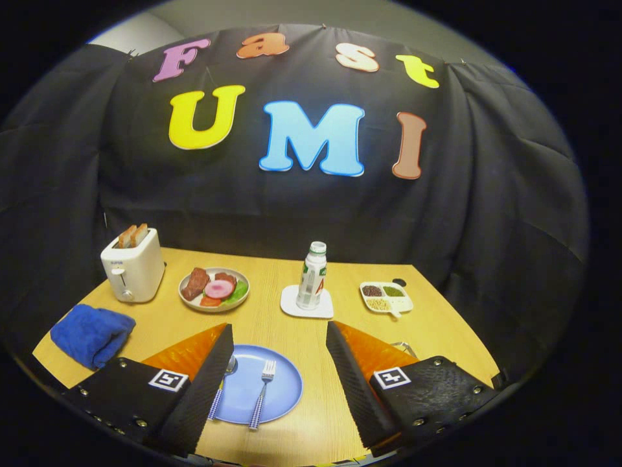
Prompt: Tell me how far into the scene the spot at pixel x=207, y=110 sits, measured from the camera. Give it in centimeters.
Response: 47.2

Prompt: I'm wondering how far the spot at pixel x=122, y=296 is from the spot at pixel x=405, y=265. Give it in centimeters.
Response: 89.7

Prompt: Quick one: depth of the spot at pixel x=181, y=266? Give it in centimeters.
Response: 54.8

Prompt: Is it the spot at pixel x=234, y=148 or the spot at pixel x=122, y=296 that's farther from the camera?
Response: spot at pixel x=234, y=148

Prompt: Can you measure the spot at pixel x=181, y=266 to the spot at pixel x=207, y=110? Give it in centimeters.
Response: 55.0

Prompt: So how far away from us is the spot at pixel x=405, y=265 in this picture? Give it in centimeters.
Response: 74.4

Prompt: What's the z-distance of the spot at pixel x=173, y=212 from the camera? Give it in centimeters.
Response: 58.0

Prompt: How far back from the lens is the spot at pixel x=213, y=147? Give it in centimeters.
Response: 52.2

